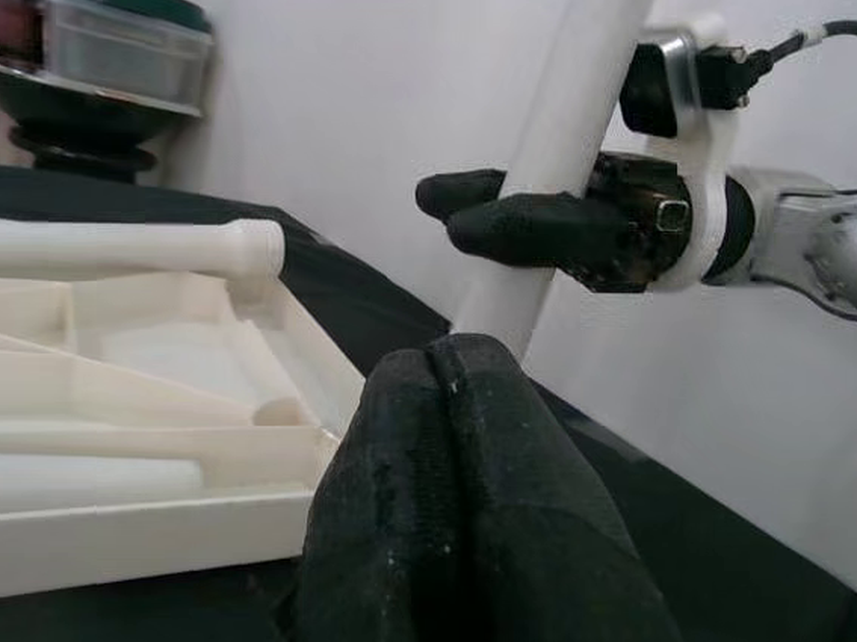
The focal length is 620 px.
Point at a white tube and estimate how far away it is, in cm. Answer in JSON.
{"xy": [244, 248], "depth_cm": 49.9}
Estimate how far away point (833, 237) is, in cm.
27.1
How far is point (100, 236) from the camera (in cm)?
43.2
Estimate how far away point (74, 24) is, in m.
1.01
